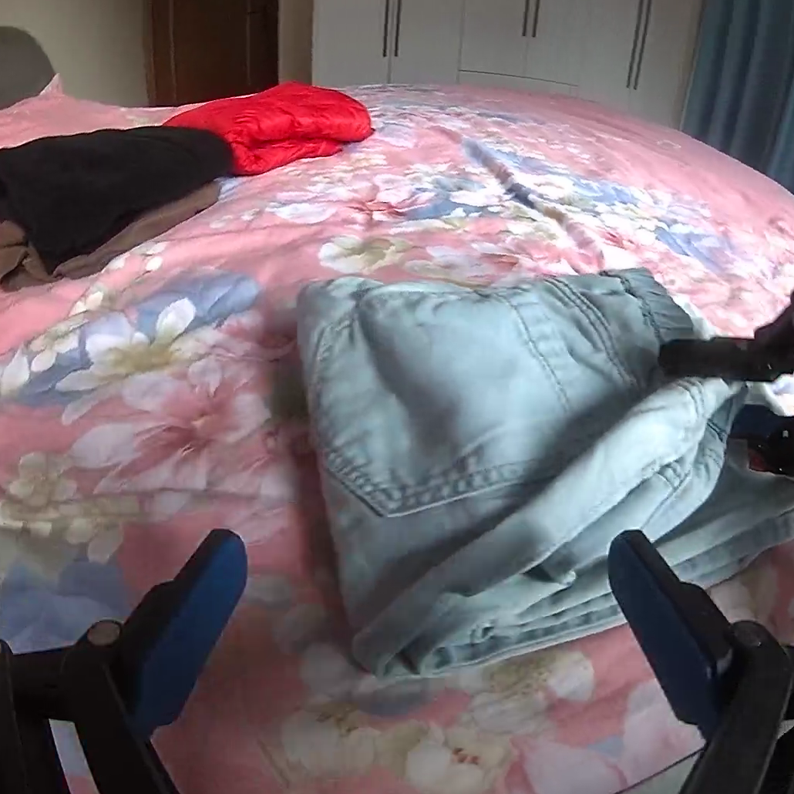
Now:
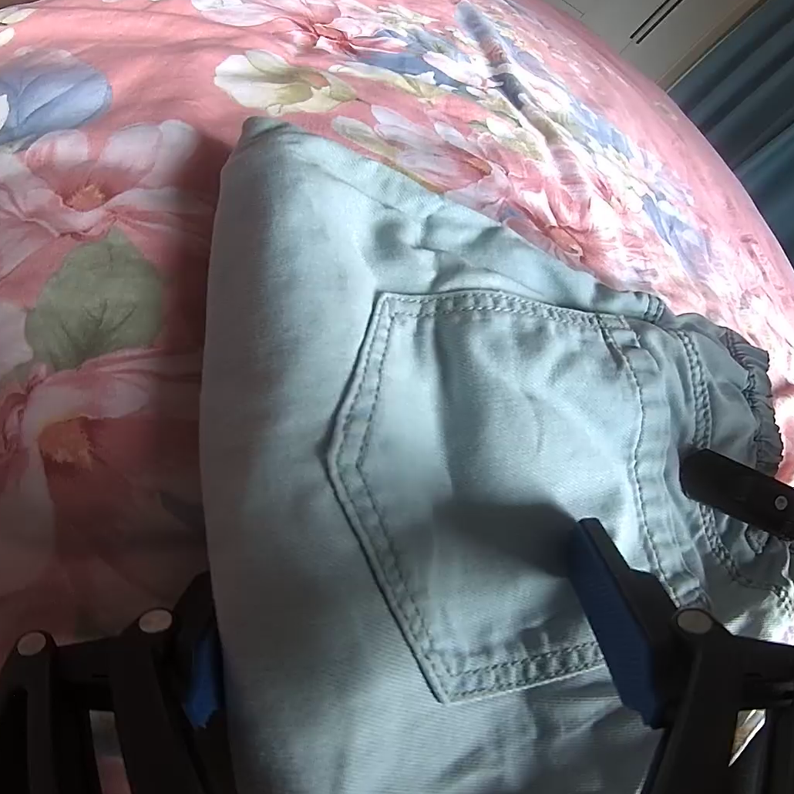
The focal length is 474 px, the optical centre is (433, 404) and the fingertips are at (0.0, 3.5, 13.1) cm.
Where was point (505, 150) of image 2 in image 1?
[528, 242]
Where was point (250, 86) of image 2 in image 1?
[344, 261]
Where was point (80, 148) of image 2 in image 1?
[257, 318]
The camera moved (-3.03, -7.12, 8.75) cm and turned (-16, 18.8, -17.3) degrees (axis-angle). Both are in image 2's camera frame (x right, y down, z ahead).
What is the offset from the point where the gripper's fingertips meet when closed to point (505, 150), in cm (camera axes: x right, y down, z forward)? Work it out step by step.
Match in image 1: (528, 242)
Lens distortion: large, but it mostly cancels out here
Corrected for the turn = (528, 242) rotated by (16, -18.8, 17.3) degrees = (445, 101)
Shift in x = 445 - 505 = -60 px
Pixels from centre = 445 - 433 = 12 px
Depth = (focal length * move right - pixels from centre * move ahead) / shift = (474 * (-3.03) - 12 * 8.75) / (-60) = (-1436.22 - 105) / (-60) = -1541.22 / (-60) = 25.7 cm
Right of the camera ~ 4.4 cm
Down from the camera ~ -15.5 cm
From the fingertips = (right, down, depth) - fingertips = (4.4, -15.5, 25.7) - (0.0, 3.5, 13.1) = (4.4, -19.0, 12.6) cm
Between the fingers? no
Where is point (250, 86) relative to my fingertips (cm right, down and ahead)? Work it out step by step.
Match in image 1: (344, 261)
Lens distortion: too large to triangulate
Depth ~ 17.2 cm
Right of the camera ~ -8.5 cm
Down from the camera ~ -14.8 cm
From the fingertips = (right, down, depth) - fingertips = (-8.5, -14.8, 17.2) - (0.0, 3.5, 13.1) = (-8.5, -18.3, 4.1) cm
Between the fingers? no
